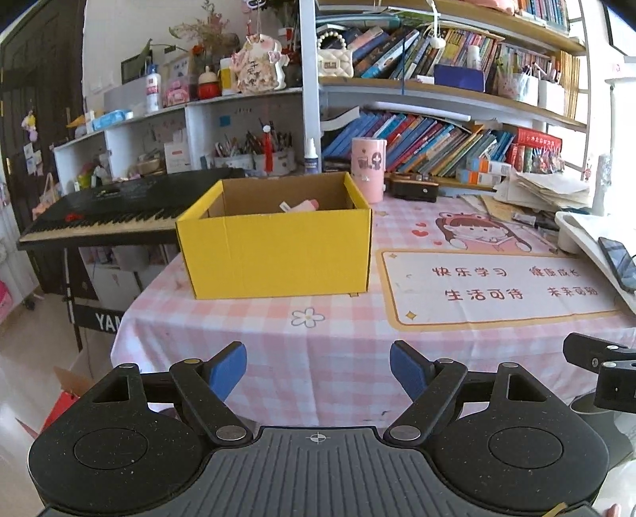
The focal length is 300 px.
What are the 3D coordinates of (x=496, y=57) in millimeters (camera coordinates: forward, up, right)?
(613, 672, 550)

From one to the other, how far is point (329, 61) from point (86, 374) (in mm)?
1520

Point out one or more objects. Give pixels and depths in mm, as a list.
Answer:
- black keyboard (119,211): 734 mm
- yellow cardboard box (274,249): 352 mm
- pink checked tablecloth (318,350): 335 mm

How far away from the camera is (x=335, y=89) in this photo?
2.597ft

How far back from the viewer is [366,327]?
1.105ft

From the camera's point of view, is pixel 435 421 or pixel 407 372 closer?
pixel 435 421

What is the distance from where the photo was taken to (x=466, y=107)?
0.790 meters

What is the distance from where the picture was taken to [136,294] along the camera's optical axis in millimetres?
1168

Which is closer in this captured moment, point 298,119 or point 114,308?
point 298,119

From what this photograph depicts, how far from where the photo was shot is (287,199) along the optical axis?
527 millimetres

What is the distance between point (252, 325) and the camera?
344 mm

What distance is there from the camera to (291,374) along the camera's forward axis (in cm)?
36.0

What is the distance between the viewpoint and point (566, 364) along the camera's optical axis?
12.20 inches

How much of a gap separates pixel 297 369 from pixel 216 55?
3.245 ft

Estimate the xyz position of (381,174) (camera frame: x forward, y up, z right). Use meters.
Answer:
(0.689, 0.244, 0.152)

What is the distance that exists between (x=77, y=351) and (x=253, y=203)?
126.6cm

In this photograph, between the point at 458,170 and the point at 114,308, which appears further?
the point at 114,308

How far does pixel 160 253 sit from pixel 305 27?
0.976 metres
